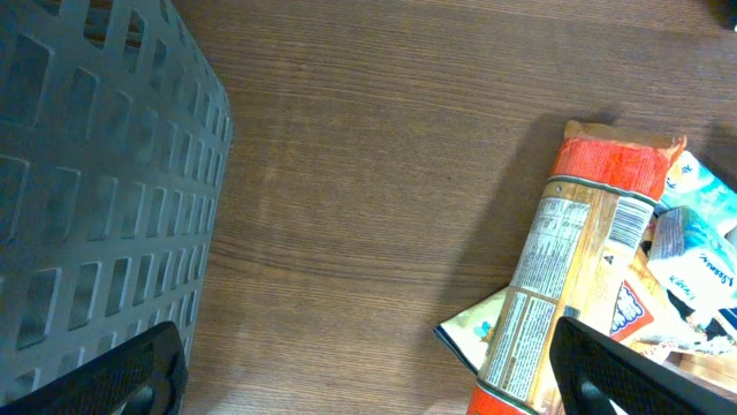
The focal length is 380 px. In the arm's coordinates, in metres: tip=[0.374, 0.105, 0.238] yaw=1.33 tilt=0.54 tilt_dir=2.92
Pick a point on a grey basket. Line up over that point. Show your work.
Grey basket: pixel (116, 127)
Spot straight below the gripper: (371, 269)
Error right in the picture ≈ -0.110 m
Error up in the picture ≈ 0.073 m
Picture right, in the arm's axes = (cos(yaw), sin(yaw)) = (cos(1.33), sin(1.33)) = (0.238, 0.971)
Picture up, in the arm's axes = (-sin(yaw), cos(yaw)) = (-0.971, 0.238)
Move = error right × picture right + error up × picture up = -0.110 × (0.238, 0.971) + 0.073 × (-0.971, 0.238) = (-0.097, -0.089) m
Goal = tip + move = (0.374, 0.105) + (-0.097, -0.089) = (0.277, 0.016) m
Distance to move = √((-0.097)² + (-0.089)²) = 0.132 m
Lined up before moving (within 0.02 m)? 0.132 ≥ 0.02, so no
